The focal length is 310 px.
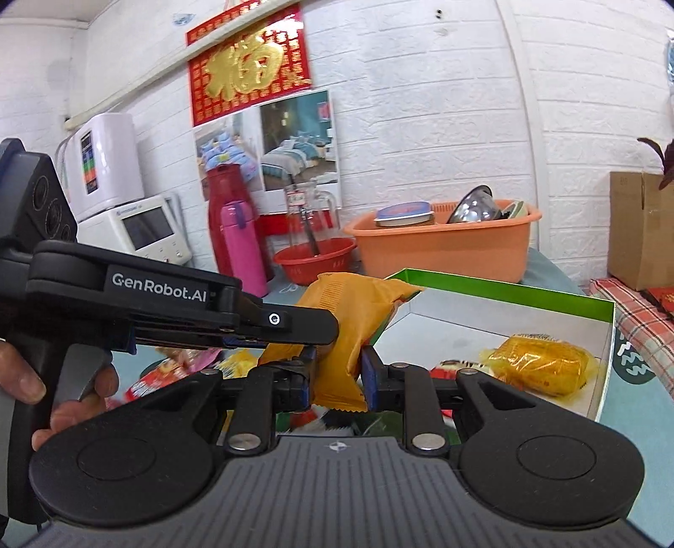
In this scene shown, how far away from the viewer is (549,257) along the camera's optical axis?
60.7 centimetres

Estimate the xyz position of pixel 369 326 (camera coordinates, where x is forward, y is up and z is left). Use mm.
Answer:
(136, -23, -13)

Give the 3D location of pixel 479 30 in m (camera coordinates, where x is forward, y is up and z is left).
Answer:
(0.480, 0.531, -0.303)

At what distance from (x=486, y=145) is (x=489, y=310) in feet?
1.386

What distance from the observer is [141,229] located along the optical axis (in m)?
0.705

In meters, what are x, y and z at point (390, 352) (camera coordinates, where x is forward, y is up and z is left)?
(0.348, -0.088, -0.058)

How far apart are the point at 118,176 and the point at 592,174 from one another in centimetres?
117.9

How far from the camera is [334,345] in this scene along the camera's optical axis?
0.438 feet

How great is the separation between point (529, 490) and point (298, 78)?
765 millimetres

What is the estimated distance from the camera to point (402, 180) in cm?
65.1

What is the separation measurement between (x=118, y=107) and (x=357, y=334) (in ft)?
3.817

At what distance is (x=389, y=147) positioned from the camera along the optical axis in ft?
2.080

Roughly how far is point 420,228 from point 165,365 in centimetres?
37.6

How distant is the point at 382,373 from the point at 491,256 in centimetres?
37.8

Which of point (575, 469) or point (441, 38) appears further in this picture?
point (441, 38)

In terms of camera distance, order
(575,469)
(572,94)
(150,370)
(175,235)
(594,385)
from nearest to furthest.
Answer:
(575,469) < (594,385) < (150,370) < (572,94) < (175,235)

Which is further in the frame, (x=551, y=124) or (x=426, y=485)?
(x=551, y=124)

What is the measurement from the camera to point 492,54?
0.493 m

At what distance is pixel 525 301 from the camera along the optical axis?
0.950 ft

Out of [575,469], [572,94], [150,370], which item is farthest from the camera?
[572,94]

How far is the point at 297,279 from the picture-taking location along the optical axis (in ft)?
2.049

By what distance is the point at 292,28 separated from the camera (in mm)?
573

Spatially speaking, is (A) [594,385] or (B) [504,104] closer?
(A) [594,385]
